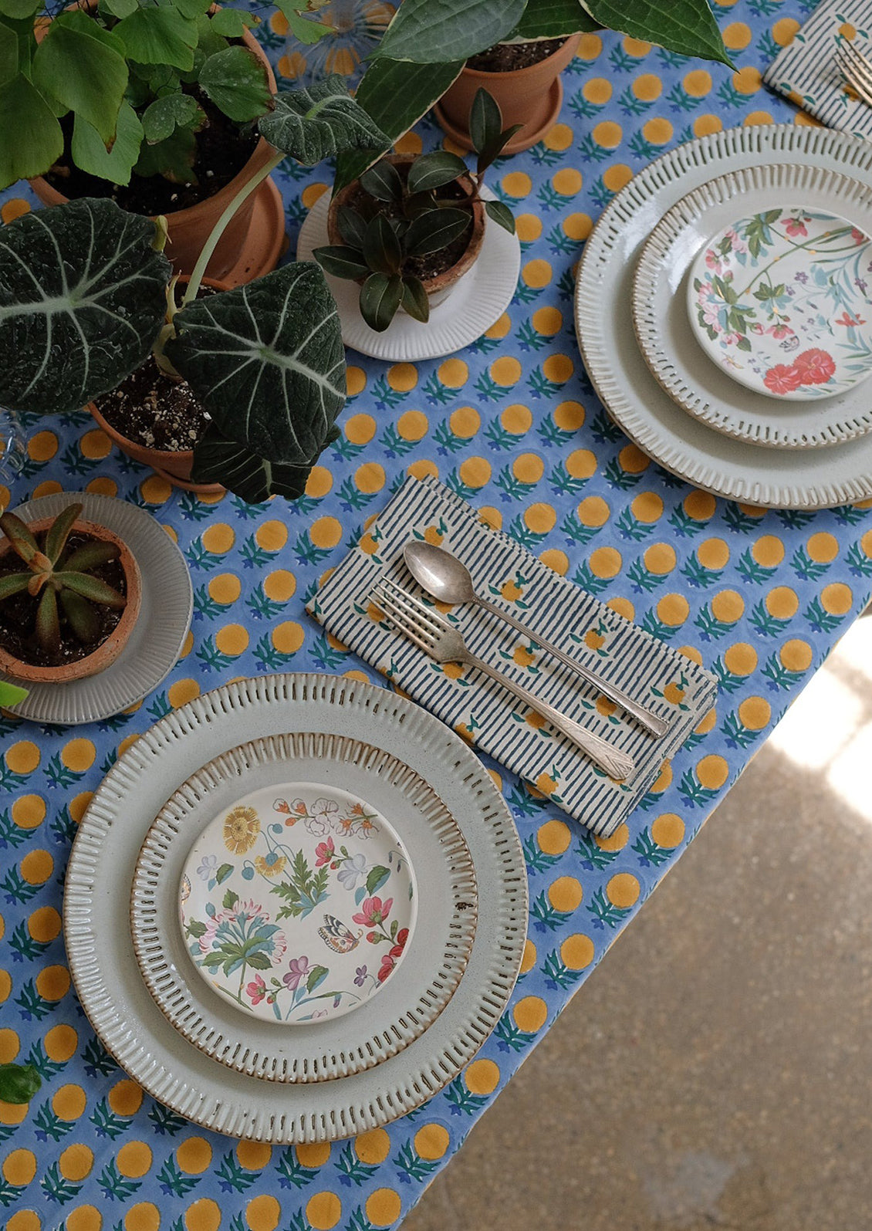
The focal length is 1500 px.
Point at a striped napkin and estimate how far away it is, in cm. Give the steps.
Pixel: (518, 655)
Opposite edges: (359, 544), (665, 759)
Apparent size = √((665 - 359)² + (759 - 544)²) = 374 px
True size ≈ 22.6 cm
Distance from the camera = focal length × true size / apparent size = 1500 × 22.6 / 374 = 90.6 cm
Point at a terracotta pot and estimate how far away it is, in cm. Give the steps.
Pixel: (204, 215)
Opposite edges: (31, 181), (285, 238)
Apparent size = √((285 - 31)² + (238 - 181)²) = 260 px
True size ≈ 15.9 cm
Distance from the camera = focal length × true size / apparent size = 1500 × 15.9 / 260 = 91.7 cm
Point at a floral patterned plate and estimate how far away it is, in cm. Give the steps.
Pixel: (297, 901)
Opposite edges: (248, 1012), (344, 790)
Apparent size = √((344 - 248)² + (1012 - 790)²) = 242 px
True size ≈ 13.7 cm
Distance from the camera = focal length × true size / apparent size = 1500 × 13.7 / 242 = 84.9 cm
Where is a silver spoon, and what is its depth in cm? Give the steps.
Pixel: (462, 591)
Opposite edges: (405, 546), (667, 729)
Apparent size = √((667 - 405)² + (729 - 546)²) = 320 px
True size ≈ 19.4 cm
Distance from the camera = focal length × true size / apparent size = 1500 × 19.4 / 320 = 90.9 cm
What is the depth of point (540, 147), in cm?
100.4
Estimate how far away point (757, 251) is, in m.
0.942
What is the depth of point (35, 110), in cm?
72.3
